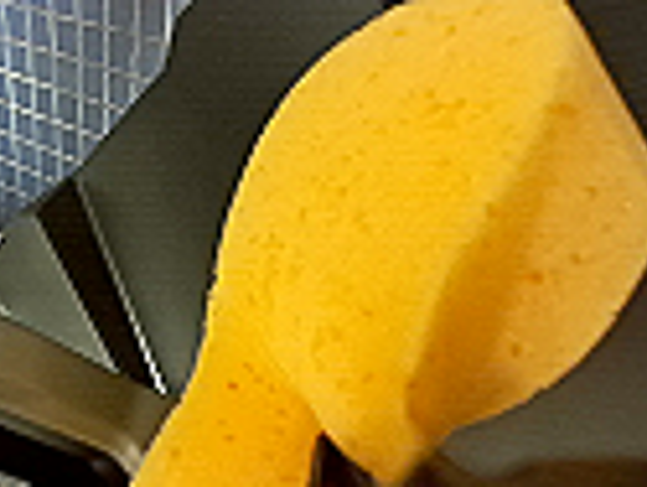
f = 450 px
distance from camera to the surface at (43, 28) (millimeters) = 643
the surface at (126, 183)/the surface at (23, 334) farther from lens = surface at (126, 183)
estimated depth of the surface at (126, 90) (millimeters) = 621
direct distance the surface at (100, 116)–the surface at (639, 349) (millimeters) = 697
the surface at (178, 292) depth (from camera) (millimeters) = 340
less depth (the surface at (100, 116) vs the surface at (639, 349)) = surface at (639, 349)
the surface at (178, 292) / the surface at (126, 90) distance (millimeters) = 414
